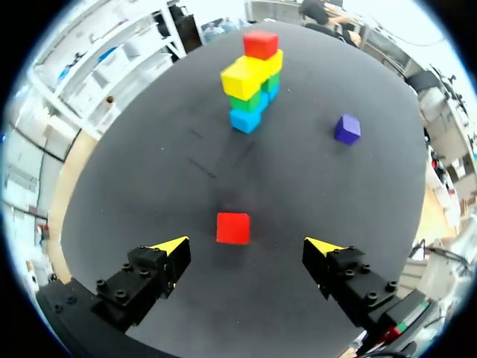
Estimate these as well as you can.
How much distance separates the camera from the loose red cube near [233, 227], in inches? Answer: approx. 5.8 inches
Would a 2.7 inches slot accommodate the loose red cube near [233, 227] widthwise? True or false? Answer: true
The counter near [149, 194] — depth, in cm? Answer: approx. 19.9 centimeters
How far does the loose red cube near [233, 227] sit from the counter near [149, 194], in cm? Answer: approx. 14.2 centimeters
